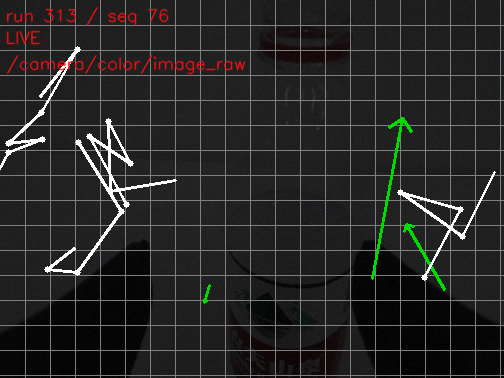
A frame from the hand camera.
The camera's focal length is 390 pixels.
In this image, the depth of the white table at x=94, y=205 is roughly 39.0 cm.
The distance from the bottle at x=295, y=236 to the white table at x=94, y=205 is 30.1 cm.
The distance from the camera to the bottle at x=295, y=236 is 14.7 cm.
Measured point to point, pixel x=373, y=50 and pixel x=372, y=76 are 2.7 cm apart.
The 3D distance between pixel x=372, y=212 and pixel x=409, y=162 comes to 10.2 cm.
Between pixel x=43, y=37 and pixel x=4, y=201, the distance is 17.5 cm.
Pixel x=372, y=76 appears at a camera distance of 39.4 cm.
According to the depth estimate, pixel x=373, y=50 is 38.0 cm from the camera.
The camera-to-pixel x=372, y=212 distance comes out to 37.9 cm.
